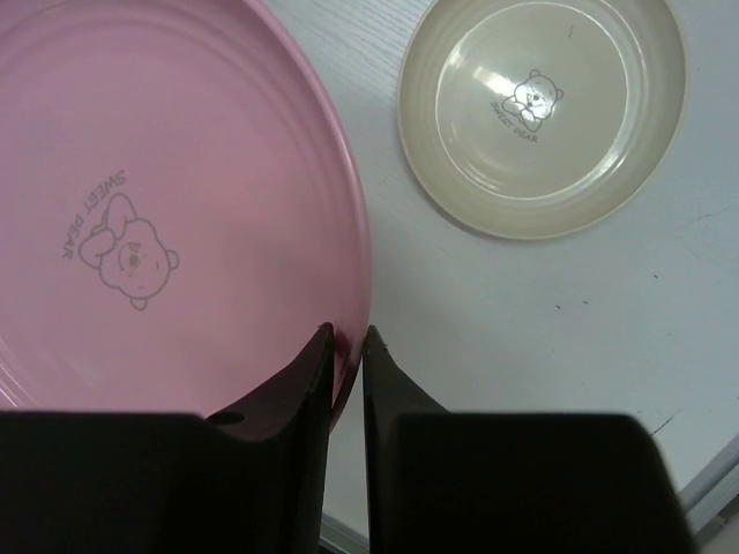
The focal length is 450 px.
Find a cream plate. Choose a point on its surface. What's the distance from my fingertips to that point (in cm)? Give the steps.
Where the fingertips would meet: at (350, 334), depth ≈ 14.9 cm
Cream plate: at (539, 109), depth ≈ 34.0 cm
Ahead = object depth - fingertip depth = 34.0 - 14.9 = 19.1 cm
Right of the fingertips ≈ 13.5 cm
Down from the fingertips ≈ -14.9 cm
Distance = √(ahead² + right² + down²) = √(19.1² + 13.5² + (-14.9)²) = 27.7 cm
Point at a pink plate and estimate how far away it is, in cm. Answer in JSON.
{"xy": [183, 218], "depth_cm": 16.7}
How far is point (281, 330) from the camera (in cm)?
16.7
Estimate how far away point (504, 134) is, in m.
0.35
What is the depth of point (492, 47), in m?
0.33
